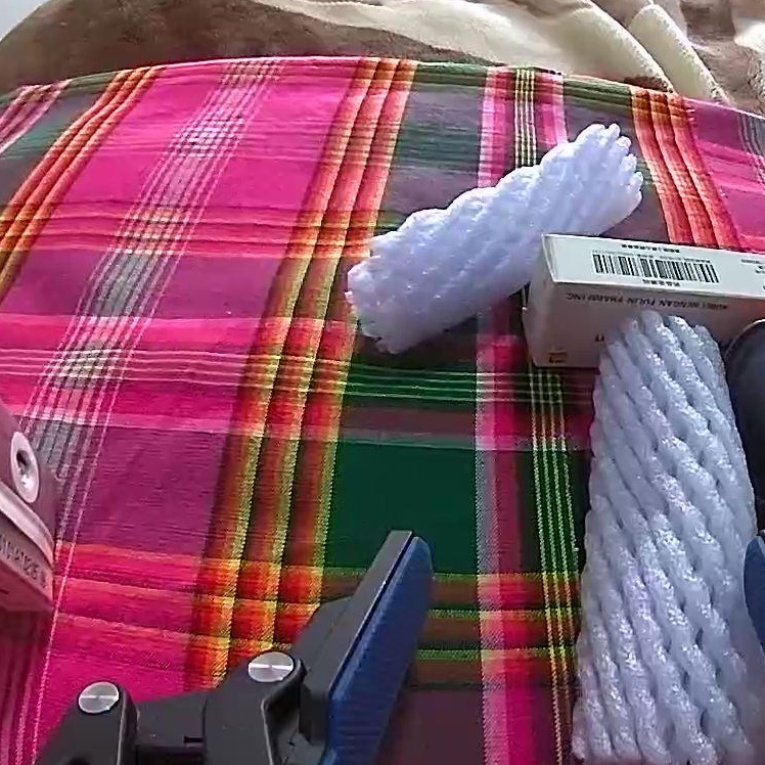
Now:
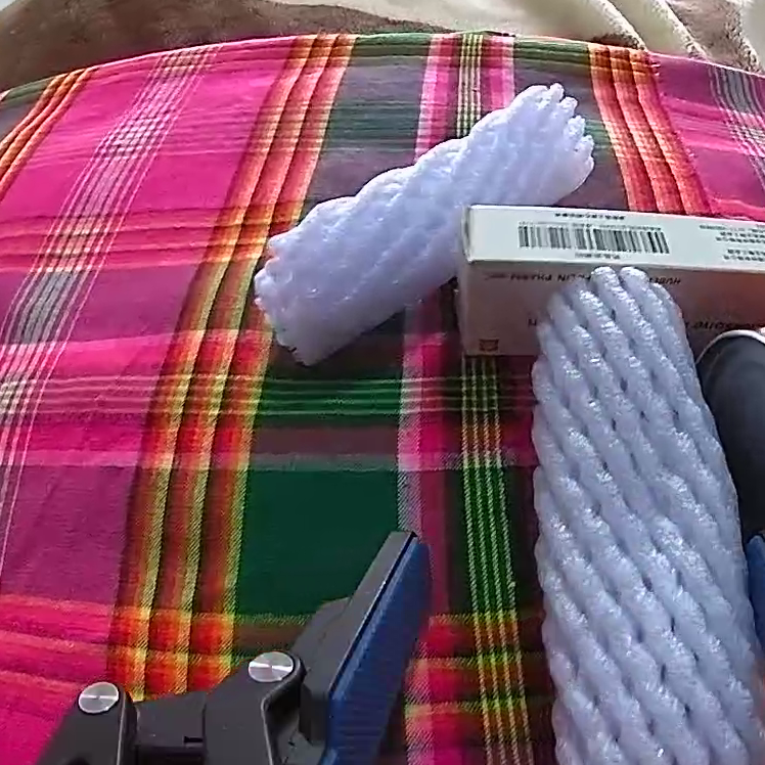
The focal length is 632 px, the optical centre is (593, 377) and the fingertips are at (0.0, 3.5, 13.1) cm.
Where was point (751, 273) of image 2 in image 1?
out of view
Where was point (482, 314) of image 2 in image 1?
[558, 327]
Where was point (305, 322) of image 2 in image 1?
[398, 316]
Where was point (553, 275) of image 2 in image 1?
[624, 298]
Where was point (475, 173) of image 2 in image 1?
[546, 199]
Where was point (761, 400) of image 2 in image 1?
out of view
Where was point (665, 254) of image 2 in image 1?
[715, 283]
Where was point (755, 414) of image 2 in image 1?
out of view
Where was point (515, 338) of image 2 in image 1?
[580, 350]
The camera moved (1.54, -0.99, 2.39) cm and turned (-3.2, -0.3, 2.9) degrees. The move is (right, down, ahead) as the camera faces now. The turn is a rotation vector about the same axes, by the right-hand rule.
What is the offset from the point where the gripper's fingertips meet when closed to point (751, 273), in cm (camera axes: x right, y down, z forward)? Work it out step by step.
In image 1: out of view, so can't triangulate
Depth ≈ 14.8 cm
Right of the camera = (x − centre x) × depth ÷ focal length = (751 − 593) × 14.8 ÷ 632 = 3.7 cm
Down from the camera = (y − centre y) × depth ÷ focal length = (273 − 377) × 14.8 ÷ 632 = -2.4 cm
Offset = (right, down, depth) − fingertips = (3.7, -2.4, 14.8) − (0.0, 3.5, 13.1) = (3.7, -5.9, 1.7) cm
Would closing now pinch that exact spot? no
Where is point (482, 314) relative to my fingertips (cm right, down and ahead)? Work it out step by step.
In image 1: (558, 327)
Lens distortion: small
With the camera's turn undone = (558, 327) rotated by (3.2, 0.3, -2.9) degrees = (558, 293)
Disparity in x = 558 − 482 = 76 px
Pixels from centre = 558 − 593 = -35 px
Depth = (focal length × move right − pixels from centre × move ahead) ÷ disparity = (632 × 1.54 − (-35) × 2.39) ÷ 76 = (973.28 − (-83.65)) ÷ 76 = 1056.93 ÷ 76 = 13.9 cm
Right of the camera = (x − centre x) × depth ÷ focal length = (482 − 593) × 13.9 ÷ 632 = -2.4 cm
Down from the camera = (y − centre y) × depth ÷ focal length = (314 − 377) × 13.9 ÷ 632 = -1.4 cm
Offset = (right, down, depth) − fingertips = (-2.4, -1.4, 13.9) − (0.0, 3.5, 13.1) = (-2.4, -4.9, 0.8) cm
Would closing now pinch that exact spot? no
